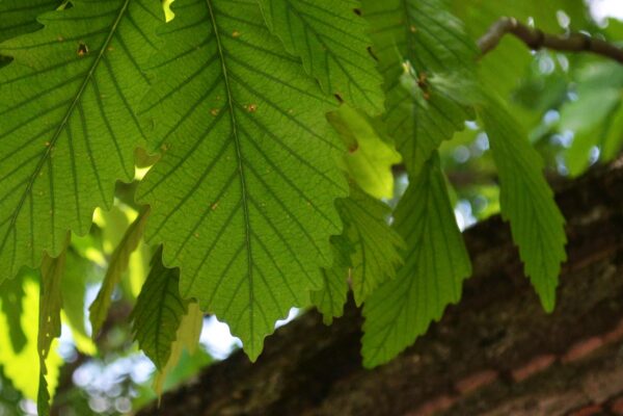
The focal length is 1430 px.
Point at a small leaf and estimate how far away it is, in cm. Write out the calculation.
Location: (526, 202)
Endpoints: (493, 98), (551, 310)
Size in pixels = √((551 - 493)² + (310 - 98)²) = 220 px
Real size ≈ 11.5 cm
Distance = focal length · real size / size in pixels = 1430 · 11.5 / 220 = 74.8 cm
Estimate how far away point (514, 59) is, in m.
0.958
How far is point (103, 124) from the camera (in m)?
0.616
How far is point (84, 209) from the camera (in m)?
0.623
